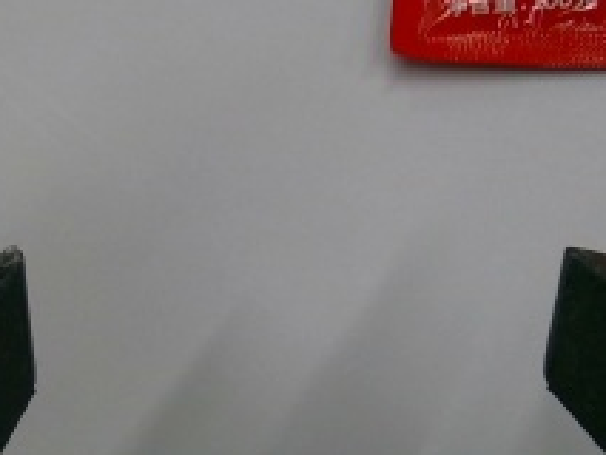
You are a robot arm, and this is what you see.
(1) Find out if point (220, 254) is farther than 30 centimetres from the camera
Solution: No
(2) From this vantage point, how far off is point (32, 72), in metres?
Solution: ~0.186 metres
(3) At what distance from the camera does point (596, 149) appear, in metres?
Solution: ~0.160 metres
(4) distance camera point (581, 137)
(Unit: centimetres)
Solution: ~16.2 centimetres
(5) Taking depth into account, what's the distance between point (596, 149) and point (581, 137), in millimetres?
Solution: ~4 millimetres
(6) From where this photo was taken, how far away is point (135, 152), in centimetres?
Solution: ~16.8 centimetres
